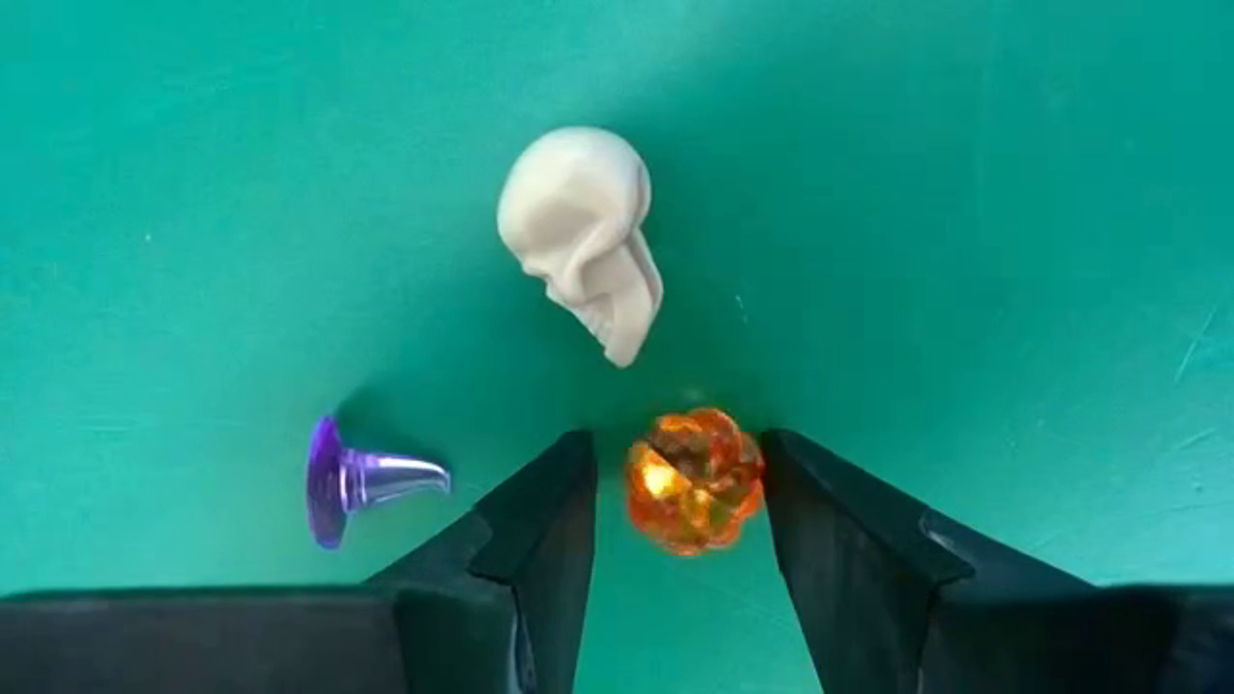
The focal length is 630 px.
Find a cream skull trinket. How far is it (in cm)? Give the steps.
Position in the image: (585, 236)
Endpoints: (544, 288), (651, 185)
Span in pixels = √((651 - 544)² + (288 - 185)²) = 149 px
Real span ≈ 2.1 cm
Distance = focal length × real span / span in pixels = 630 × 2.1 / 149 = 8.9 cm
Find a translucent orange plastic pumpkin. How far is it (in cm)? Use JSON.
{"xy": [689, 479], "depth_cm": 10.1}
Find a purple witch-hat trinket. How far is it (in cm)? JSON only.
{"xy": [357, 479], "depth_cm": 10.4}
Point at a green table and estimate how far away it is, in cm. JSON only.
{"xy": [1003, 213], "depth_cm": 9.4}
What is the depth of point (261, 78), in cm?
8.8
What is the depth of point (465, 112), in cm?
9.0
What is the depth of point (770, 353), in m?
0.101
